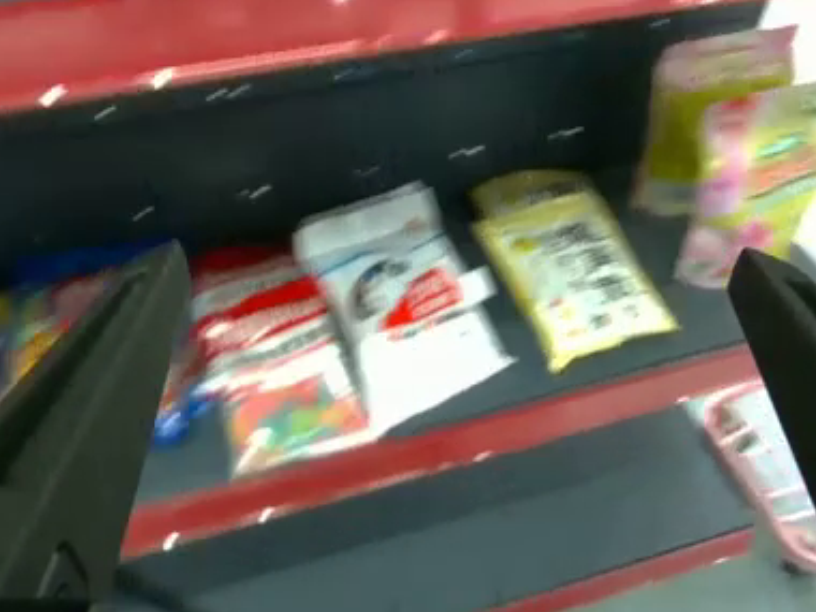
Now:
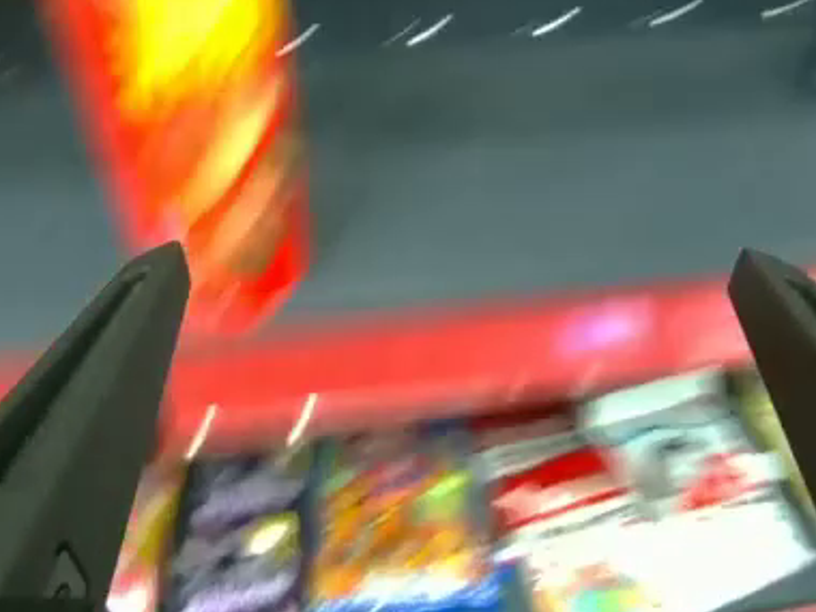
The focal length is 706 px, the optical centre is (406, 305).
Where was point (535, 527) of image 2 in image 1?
[233, 355]
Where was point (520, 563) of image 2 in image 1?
[218, 392]
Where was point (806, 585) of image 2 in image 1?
[506, 389]
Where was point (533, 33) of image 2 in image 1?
out of view
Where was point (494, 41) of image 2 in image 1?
out of view
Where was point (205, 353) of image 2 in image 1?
out of view
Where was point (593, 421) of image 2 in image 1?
[306, 252]
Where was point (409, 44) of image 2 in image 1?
out of view
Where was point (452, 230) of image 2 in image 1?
out of view
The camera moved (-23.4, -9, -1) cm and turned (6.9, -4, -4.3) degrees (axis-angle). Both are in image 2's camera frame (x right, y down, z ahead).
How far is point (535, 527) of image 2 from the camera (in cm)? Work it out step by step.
Same point in image 1: (233, 355)
Lens distortion: small
Without the rotation = (233, 355) rotated by (-6.9, 4, 4.3) degrees = (276, 429)
Shift in x = 276 - 535 = -259 px
Pixels from centre = 276 - 406 = -130 px
Depth = (focal length * move right - pixels from centre * move ahead) / shift = (706 * (-23.4) - (-130) * (-1)) / (-259) = (-16520.4 - 130) / (-259) = -16650.4 / (-259) = 64.3 cm
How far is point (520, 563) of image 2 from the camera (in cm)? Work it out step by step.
Same point in image 1: (218, 392)
Lens distortion: small
Without the rotation = (218, 392) rotated by (-6.9, 4, 4.3) degrees = (257, 465)
Shift in x = 257 - 520 = -263 px
Pixels from centre = 257 - 406 = -149 px
Depth = (focal length * move right - pixels from centre * move ahead) / shift = (706 * (-23.4) - (-149) * (-1)) / (-263) = (-16520.4 - 149) / (-263) = -16669.4 / (-263) = 63.4 cm
